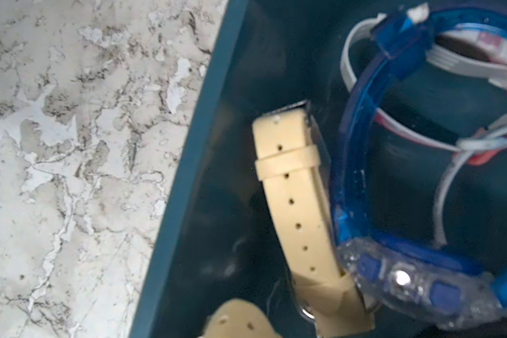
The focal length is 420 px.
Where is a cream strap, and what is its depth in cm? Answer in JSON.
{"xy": [286, 151], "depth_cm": 11.1}
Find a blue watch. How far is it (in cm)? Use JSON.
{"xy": [427, 283], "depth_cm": 9.7}
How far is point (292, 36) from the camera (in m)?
0.132
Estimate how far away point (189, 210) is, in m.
0.100
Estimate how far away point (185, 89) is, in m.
0.181
